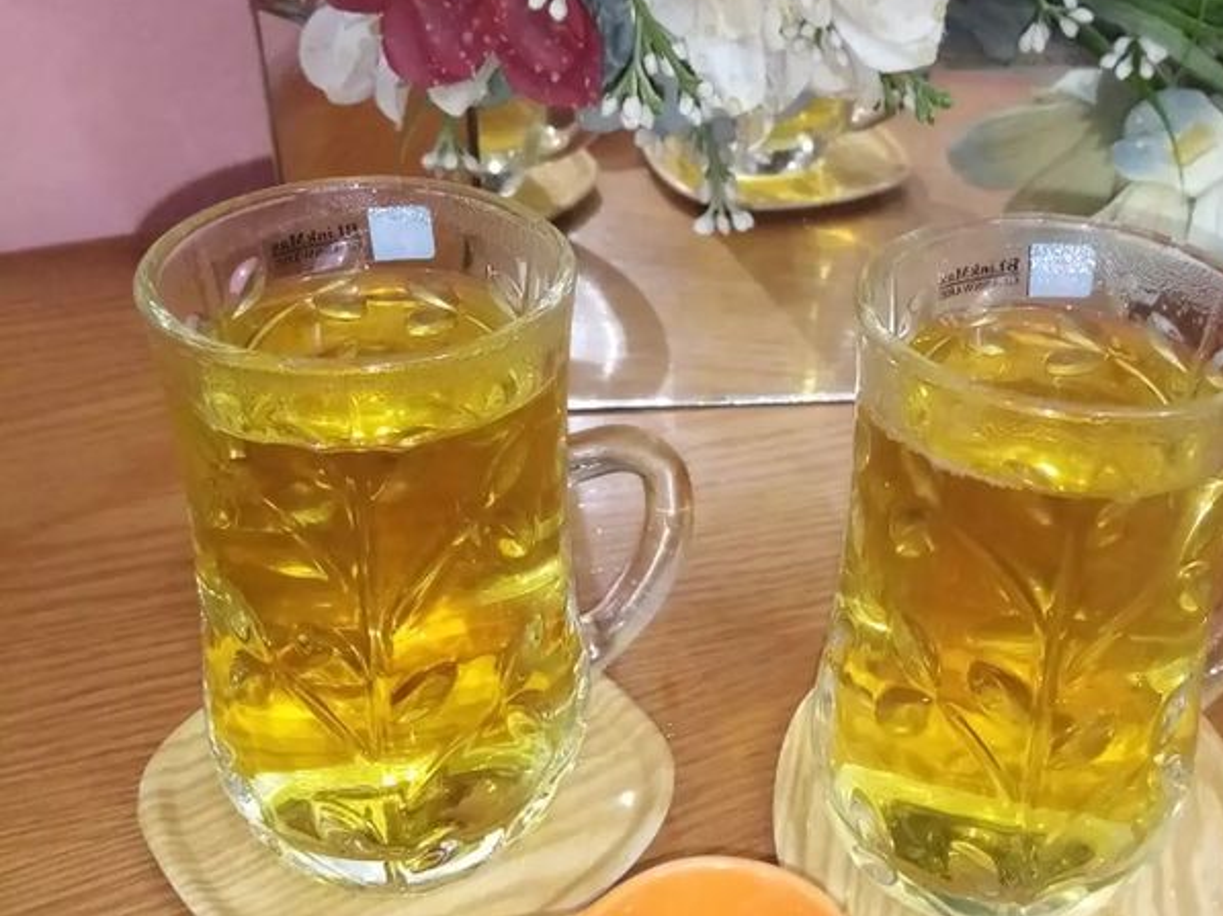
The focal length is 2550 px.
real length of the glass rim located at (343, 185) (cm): 7
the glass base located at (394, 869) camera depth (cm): 45
